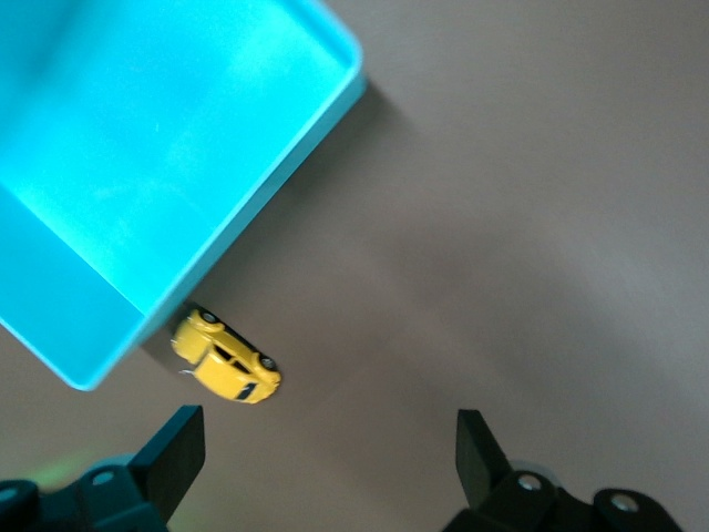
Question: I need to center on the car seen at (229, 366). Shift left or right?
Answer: Left.

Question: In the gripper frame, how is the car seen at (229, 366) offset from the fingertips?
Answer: Left 0.105 m, down 0.042 m and forward 0.216 m.

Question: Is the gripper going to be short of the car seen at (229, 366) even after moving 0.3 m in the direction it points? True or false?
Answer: False.

